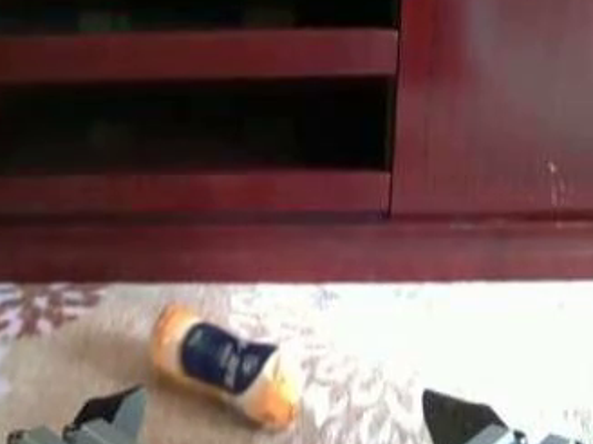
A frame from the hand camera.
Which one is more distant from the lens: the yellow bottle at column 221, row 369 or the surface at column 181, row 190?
the surface at column 181, row 190
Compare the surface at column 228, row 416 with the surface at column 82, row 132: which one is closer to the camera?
the surface at column 228, row 416
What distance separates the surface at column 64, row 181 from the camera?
842 millimetres
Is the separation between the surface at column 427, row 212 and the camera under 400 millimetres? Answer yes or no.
no
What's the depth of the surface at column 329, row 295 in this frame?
853 millimetres
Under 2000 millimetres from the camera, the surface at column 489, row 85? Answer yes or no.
yes
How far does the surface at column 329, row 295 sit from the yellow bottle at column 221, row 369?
254 millimetres
